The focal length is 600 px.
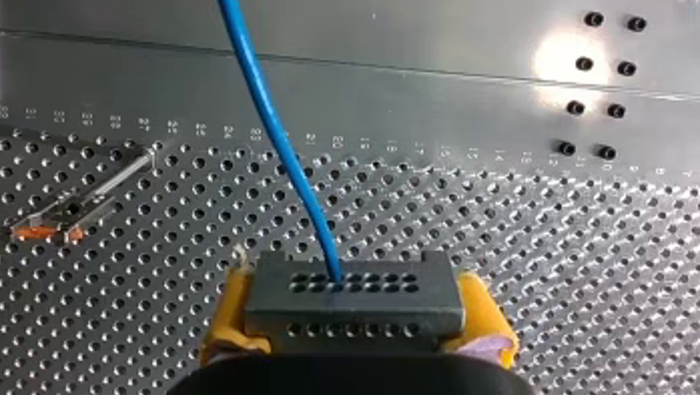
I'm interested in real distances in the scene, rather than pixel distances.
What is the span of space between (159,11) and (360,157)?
17.1cm

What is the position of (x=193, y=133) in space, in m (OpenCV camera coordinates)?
(-0.113, -0.047, 0.438)

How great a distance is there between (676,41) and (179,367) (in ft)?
1.475

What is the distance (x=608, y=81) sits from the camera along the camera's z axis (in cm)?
43.1

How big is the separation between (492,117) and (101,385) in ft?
1.247

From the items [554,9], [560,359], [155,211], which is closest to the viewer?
[554,9]

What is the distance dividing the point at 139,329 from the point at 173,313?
0.032 m

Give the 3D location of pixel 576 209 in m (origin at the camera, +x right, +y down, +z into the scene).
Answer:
(0.172, 0.009, 0.460)

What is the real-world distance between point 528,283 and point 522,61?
6.80 inches

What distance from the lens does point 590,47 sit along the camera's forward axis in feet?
1.391

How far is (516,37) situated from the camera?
0.421 meters

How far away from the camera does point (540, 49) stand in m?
0.424

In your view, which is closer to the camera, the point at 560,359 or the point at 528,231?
the point at 528,231

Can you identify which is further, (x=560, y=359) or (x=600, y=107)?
(x=560, y=359)

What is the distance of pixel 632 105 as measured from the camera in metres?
0.436

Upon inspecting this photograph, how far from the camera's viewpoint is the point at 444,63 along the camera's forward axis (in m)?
0.425

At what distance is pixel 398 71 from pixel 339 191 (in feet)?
0.320

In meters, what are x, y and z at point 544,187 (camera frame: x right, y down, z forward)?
(0.146, -0.007, 0.454)

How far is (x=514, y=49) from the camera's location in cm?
42.3

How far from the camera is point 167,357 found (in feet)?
1.613

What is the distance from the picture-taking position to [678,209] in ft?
1.513

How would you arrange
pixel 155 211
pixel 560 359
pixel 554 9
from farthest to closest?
pixel 560 359 > pixel 155 211 > pixel 554 9

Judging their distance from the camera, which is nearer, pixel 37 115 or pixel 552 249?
pixel 37 115
